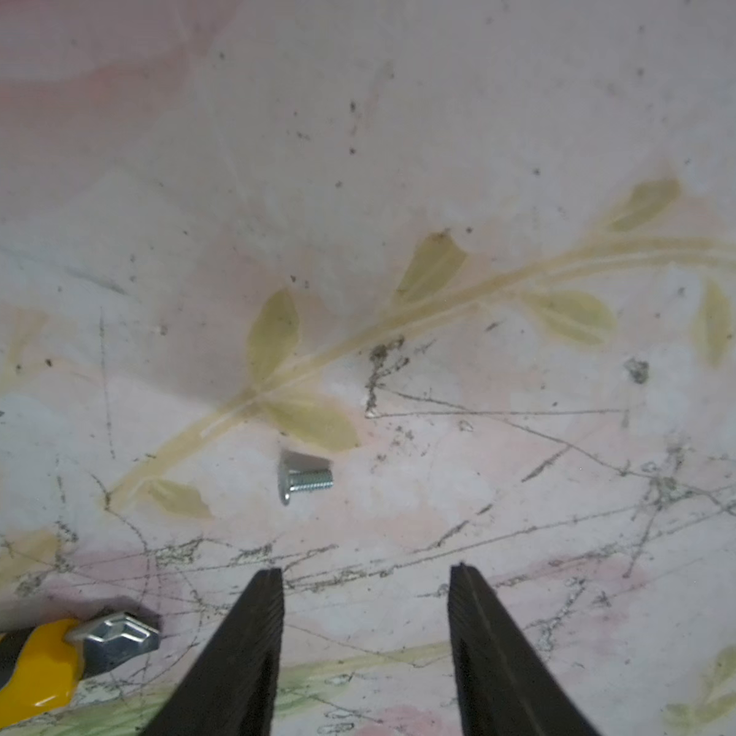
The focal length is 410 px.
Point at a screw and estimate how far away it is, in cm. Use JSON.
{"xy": [297, 481], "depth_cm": 13.0}
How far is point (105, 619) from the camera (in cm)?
13.9
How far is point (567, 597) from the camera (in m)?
0.158
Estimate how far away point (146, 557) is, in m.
0.137
